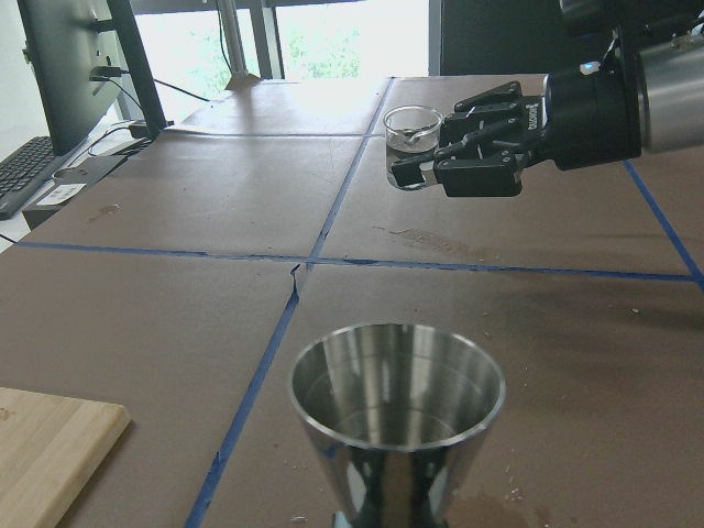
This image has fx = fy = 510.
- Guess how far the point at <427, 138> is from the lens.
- 0.408 m
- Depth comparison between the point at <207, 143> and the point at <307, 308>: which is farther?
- The point at <207, 143>
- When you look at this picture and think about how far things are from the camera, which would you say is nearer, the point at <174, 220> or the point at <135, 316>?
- The point at <135, 316>
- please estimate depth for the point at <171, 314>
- 0.517 m
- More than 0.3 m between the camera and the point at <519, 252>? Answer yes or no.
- Yes
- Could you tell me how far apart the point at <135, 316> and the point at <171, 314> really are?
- 0.036 m
